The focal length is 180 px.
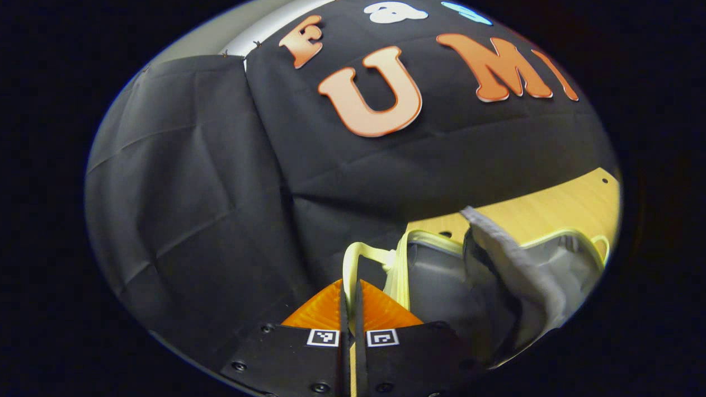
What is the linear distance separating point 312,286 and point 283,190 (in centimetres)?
45.8

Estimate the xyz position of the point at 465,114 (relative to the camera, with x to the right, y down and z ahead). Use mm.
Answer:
(341, -291, 410)

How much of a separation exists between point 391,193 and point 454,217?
0.863ft

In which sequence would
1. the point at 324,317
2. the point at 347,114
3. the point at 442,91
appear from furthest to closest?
the point at 347,114 > the point at 442,91 > the point at 324,317

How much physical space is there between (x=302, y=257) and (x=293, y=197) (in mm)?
283

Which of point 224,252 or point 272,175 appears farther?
point 272,175

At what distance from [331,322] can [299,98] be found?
72.9 centimetres

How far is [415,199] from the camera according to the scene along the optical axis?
24.19 inches

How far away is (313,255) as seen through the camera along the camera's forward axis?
704 millimetres

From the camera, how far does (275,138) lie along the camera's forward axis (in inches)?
24.91

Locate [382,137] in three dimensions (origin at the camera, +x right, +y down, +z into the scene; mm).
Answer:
(97, -223, 542)

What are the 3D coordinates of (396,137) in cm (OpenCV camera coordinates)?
(13.9, -22.1, 52.6)

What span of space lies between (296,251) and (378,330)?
2.155 ft

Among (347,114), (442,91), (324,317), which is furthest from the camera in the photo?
(347,114)

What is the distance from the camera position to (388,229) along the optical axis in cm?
68.8

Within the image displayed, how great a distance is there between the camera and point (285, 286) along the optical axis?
56.0 cm

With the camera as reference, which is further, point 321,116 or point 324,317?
point 321,116

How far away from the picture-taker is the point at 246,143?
21.78 inches

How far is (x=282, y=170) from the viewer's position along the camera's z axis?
688mm

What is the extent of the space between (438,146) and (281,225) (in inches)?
24.76

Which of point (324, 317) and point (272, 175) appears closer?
point (324, 317)

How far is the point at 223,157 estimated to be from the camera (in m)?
0.484

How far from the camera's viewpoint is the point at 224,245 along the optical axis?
1.441 feet
